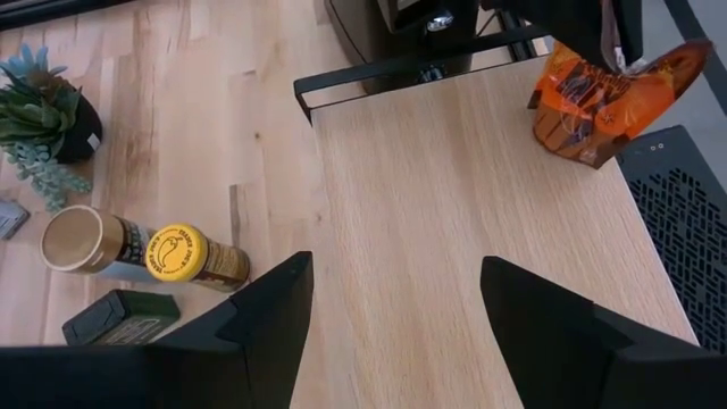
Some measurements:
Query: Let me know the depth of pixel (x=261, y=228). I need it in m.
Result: roughly 0.414 m
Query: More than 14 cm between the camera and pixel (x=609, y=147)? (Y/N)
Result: Y
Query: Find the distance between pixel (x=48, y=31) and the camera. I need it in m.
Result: roughly 0.546 m
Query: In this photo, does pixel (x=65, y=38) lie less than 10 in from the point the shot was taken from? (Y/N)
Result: N
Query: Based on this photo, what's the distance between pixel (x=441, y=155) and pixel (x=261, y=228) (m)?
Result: roughly 0.237 m
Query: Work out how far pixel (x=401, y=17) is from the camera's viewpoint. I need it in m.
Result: roughly 0.211 m
